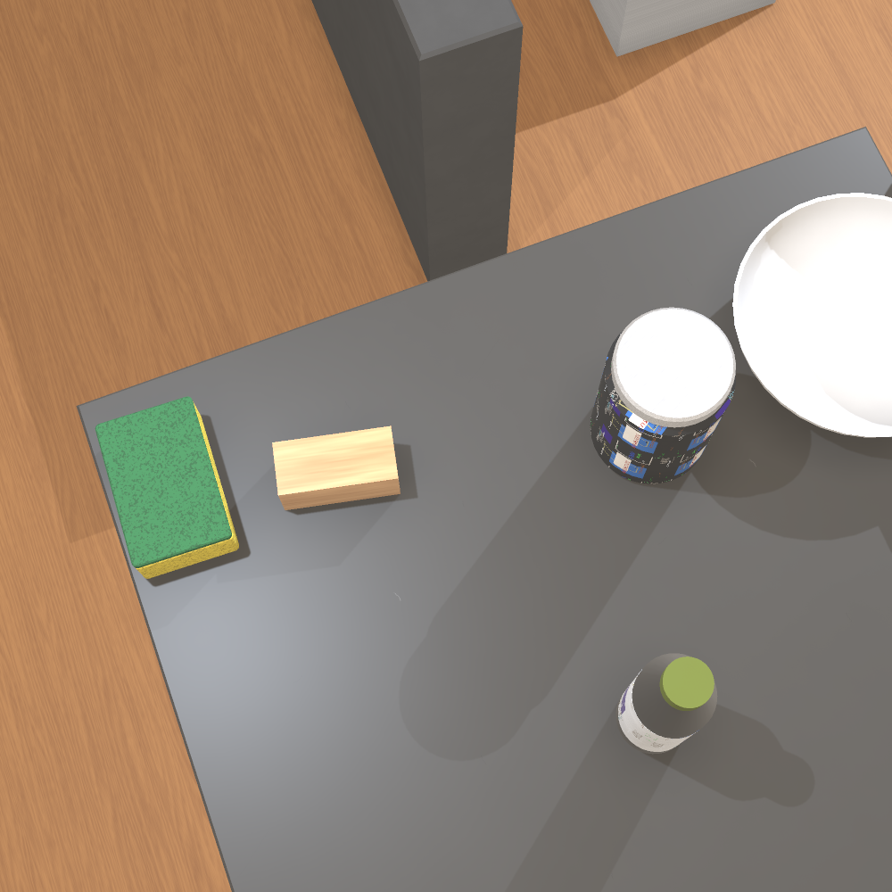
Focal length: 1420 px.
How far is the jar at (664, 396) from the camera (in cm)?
91.4
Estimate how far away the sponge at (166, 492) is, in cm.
100.8
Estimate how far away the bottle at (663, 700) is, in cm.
84.1
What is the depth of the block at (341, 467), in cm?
99.4
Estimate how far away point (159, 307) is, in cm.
198.2
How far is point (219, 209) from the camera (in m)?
2.028
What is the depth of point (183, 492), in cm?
99.0
